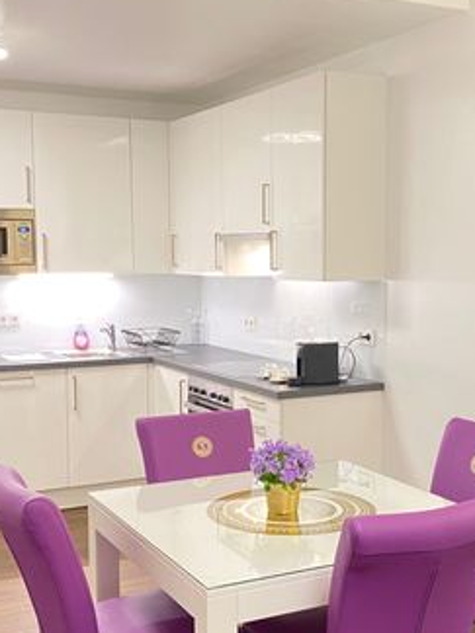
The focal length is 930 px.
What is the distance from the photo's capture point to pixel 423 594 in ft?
7.04

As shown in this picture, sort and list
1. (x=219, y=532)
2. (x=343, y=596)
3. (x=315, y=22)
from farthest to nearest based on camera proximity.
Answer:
1. (x=315, y=22)
2. (x=219, y=532)
3. (x=343, y=596)

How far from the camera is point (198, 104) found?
624 cm

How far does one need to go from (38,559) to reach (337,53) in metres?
3.25

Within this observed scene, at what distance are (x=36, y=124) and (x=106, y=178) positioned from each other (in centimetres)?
53

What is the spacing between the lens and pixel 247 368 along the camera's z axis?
17.0 ft

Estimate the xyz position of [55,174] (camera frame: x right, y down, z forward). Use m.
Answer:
(-1.08, -0.84, 5.64)

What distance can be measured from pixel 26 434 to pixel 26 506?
3232 millimetres

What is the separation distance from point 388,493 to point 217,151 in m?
2.84

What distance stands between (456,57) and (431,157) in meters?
0.43

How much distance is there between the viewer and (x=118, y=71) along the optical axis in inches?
207

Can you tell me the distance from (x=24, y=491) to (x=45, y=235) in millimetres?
3493

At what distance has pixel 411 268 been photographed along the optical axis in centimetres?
426

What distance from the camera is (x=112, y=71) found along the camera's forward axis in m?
5.26

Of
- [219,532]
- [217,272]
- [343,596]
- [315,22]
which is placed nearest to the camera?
[343,596]

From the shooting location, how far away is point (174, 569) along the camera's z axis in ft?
7.60

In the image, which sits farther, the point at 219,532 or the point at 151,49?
the point at 151,49

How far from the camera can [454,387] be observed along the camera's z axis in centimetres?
402

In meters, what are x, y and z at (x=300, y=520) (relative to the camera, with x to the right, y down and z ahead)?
(0.18, 0.58, 2.64)

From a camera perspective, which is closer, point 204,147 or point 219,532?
point 219,532

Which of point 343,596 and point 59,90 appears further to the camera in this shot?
point 59,90

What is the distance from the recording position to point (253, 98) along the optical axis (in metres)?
4.84

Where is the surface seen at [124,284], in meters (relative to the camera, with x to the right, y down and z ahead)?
(-0.76, -0.21, 6.30)
